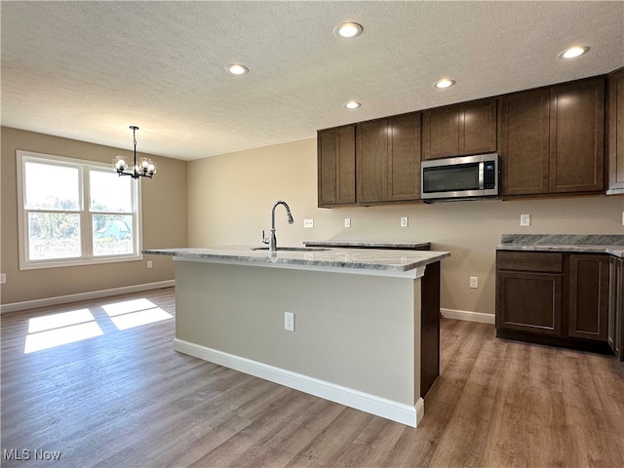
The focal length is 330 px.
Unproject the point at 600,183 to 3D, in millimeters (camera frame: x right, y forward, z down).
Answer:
(2501, 2863, -436)

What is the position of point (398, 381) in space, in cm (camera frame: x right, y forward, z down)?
(48, 182, 82)

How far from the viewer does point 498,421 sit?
70.8 inches

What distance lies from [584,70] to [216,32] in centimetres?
293

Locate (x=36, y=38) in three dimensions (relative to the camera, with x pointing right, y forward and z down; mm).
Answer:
(-1838, 2201, -1305)

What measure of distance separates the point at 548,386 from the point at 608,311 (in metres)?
1.04

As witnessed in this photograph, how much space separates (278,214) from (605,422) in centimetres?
417

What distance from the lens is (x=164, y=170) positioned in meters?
6.04

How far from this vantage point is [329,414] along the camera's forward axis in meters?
1.89

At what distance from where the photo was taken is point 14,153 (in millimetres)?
4250

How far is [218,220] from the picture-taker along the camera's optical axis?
19.7 ft

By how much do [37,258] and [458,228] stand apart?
5.48m

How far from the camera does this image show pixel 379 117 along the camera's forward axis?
3.91 m

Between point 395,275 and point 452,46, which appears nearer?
point 395,275

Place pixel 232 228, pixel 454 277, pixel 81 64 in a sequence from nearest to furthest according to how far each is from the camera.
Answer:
pixel 81 64 < pixel 454 277 < pixel 232 228

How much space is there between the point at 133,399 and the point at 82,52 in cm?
243

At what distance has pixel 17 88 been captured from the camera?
2.99 m

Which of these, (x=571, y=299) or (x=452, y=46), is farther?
(x=571, y=299)

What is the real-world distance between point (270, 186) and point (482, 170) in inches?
121

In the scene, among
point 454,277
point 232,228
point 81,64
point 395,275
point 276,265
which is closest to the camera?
point 395,275

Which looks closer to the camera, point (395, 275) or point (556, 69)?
point (395, 275)

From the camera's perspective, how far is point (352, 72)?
273cm

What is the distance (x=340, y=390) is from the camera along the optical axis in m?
2.01
